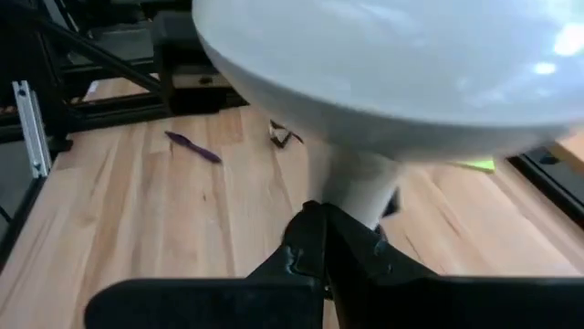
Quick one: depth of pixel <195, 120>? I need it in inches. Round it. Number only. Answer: 22
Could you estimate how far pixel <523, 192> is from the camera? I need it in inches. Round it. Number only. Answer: 17
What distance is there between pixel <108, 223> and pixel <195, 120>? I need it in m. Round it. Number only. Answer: 0.24
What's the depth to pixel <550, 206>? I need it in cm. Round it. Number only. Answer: 41
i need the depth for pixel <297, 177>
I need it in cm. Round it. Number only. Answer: 46
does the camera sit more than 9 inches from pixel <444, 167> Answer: yes
